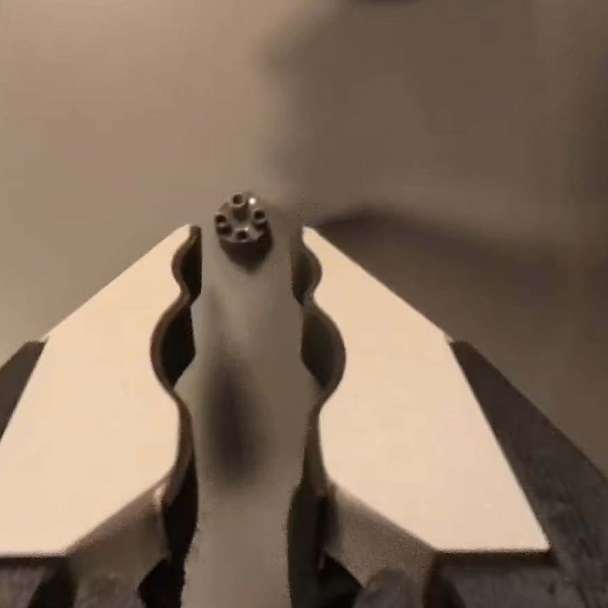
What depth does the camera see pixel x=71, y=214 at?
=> 156 mm
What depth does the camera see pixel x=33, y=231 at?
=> 154 mm
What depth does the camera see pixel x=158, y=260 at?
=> 114 mm
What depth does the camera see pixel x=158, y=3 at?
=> 161 mm
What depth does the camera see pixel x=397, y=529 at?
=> 68 mm
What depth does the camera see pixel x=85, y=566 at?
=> 62 mm
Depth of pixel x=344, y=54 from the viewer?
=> 170 mm
